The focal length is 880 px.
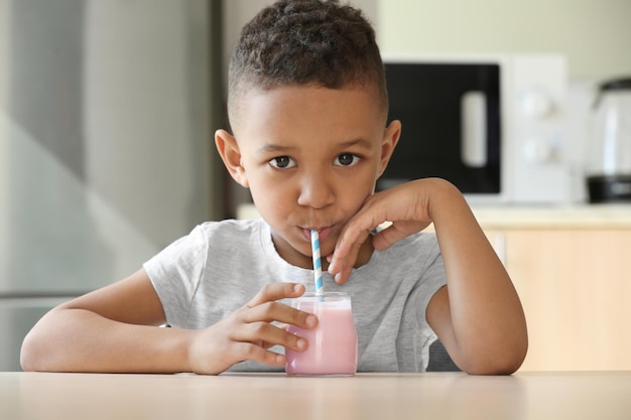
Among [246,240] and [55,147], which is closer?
[246,240]

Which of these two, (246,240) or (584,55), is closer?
(246,240)

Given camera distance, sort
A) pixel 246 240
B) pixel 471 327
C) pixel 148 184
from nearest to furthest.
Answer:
pixel 471 327 < pixel 246 240 < pixel 148 184

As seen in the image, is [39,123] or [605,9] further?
[605,9]

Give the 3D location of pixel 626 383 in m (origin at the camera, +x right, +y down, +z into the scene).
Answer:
(0.27, 0.15, 0.78)

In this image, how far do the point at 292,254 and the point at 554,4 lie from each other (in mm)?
2112

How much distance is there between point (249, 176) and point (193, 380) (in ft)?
1.44

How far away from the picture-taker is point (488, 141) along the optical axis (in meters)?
2.68

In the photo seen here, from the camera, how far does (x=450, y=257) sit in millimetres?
1135

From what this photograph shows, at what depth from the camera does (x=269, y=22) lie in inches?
47.8

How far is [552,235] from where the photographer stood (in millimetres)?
2451

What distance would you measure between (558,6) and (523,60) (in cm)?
51

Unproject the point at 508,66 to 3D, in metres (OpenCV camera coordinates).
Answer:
(0.59, -0.44, 2.70)

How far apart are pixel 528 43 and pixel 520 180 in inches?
25.2

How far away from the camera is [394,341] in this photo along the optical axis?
4.23 feet

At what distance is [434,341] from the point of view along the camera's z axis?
53.0 inches

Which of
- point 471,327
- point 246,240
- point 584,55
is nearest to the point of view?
point 471,327

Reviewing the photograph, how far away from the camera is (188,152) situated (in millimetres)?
2436

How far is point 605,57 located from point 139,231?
1.78 m

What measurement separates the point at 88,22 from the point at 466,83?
1124 millimetres

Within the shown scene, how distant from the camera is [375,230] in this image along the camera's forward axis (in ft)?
4.58

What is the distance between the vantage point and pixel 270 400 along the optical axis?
1.89 feet

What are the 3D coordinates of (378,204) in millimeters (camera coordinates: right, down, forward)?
(82, -7, 1149)
